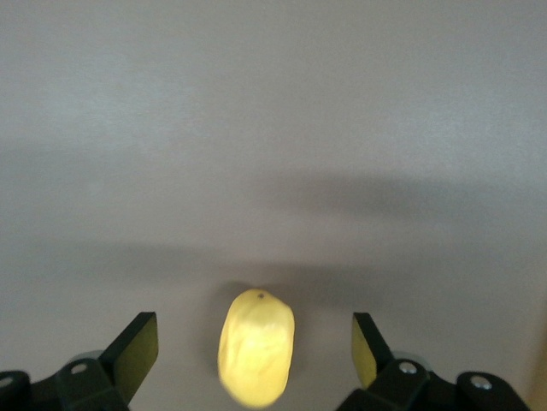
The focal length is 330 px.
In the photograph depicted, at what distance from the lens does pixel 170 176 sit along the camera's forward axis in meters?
0.23

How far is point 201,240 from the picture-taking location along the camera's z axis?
24.1cm

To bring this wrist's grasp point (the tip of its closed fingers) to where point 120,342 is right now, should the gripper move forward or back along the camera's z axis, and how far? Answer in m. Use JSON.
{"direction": "back", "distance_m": 0.042}

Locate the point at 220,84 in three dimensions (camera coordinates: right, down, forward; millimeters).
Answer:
(-38, -85, 225)

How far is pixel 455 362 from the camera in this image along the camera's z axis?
263mm

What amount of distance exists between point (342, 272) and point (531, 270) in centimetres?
14.6

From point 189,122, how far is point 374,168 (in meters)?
0.14

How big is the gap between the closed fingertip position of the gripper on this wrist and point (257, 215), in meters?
0.10

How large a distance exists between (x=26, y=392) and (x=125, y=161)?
0.530 ft

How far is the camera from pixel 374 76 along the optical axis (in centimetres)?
22.8

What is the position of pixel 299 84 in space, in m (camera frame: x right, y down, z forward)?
(0.016, -0.085, 0.227)

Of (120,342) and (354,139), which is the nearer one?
(120,342)

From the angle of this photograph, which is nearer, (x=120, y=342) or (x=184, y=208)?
(x=120, y=342)

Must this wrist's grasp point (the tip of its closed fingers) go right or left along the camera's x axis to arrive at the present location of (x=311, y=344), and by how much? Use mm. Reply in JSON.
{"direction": "right", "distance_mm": 38}

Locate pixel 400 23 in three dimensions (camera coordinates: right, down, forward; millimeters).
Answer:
(84, -125, 222)

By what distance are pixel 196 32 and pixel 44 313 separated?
0.755ft

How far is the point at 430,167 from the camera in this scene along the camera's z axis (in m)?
0.24

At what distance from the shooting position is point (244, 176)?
0.24 metres

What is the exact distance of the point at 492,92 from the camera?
232 millimetres

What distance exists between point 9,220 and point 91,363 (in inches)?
7.26

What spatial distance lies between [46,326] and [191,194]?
0.489 feet

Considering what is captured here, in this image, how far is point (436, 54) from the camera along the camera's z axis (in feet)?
0.74

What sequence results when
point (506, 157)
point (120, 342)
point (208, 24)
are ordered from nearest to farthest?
point (120, 342) < point (208, 24) < point (506, 157)

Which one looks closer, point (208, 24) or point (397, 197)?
point (208, 24)

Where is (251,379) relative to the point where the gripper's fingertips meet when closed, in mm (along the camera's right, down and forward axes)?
(-4, 39, 31)

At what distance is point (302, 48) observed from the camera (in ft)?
0.73

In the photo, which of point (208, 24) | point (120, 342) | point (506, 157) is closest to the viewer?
point (120, 342)
